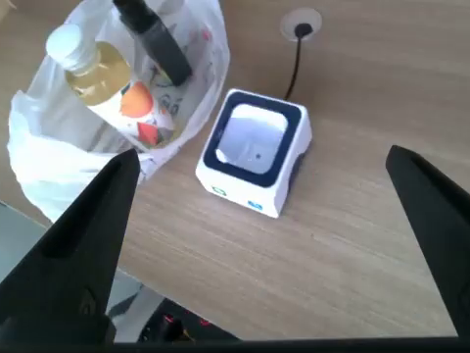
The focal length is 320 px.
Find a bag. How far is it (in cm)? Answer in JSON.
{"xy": [58, 155], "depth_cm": 35.1}
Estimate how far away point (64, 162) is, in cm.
36.3
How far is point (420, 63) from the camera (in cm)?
39.0
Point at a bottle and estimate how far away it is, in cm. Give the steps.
Position in the image: (102, 79)
Edges: (59, 27), (156, 144)
Size in pixels = sqrt((156 - 59)^2 + (144 - 27)^2) = 152 px
Physical size: about 16.3 cm
Distance from the camera = focal length * physical size / size in pixels = 320 * 16.3 / 152 = 34.3 cm
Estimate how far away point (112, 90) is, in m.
0.339
